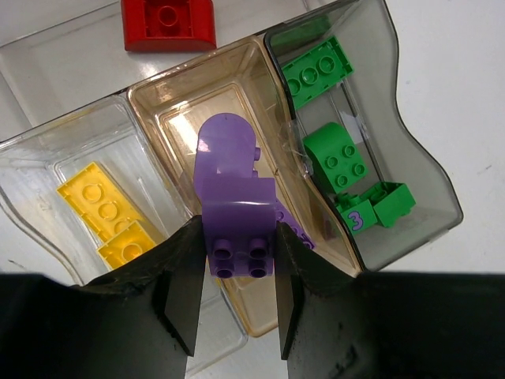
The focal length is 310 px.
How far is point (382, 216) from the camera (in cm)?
22.8
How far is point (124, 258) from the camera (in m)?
0.195
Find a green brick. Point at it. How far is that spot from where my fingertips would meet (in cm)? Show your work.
Where the fingertips would meet: pixel (239, 227), depth ≈ 14.9 cm
Green brick: pixel (323, 66), depth ≈ 23.5 cm
Forward = object depth − fingertip depth = 23.5 − 14.9 = 8.6 cm
Right of the fingertips ≈ 6.0 cm
Down from the fingertips ≈ -11.2 cm
Distance = √(forward² + right² + down²) = √(8.6² + 6.0² + (-11.2)²) = 15.3 cm
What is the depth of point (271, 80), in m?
0.181
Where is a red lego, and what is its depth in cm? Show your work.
Location: (156, 25)
Opposite edges: (123, 26), (214, 26)
Apparent size = 214 − 123 = 91 px
True size ≈ 5.9 cm
Distance = focal length × true size / apparent size = 310 × 5.9 / 91 = 20.1 cm
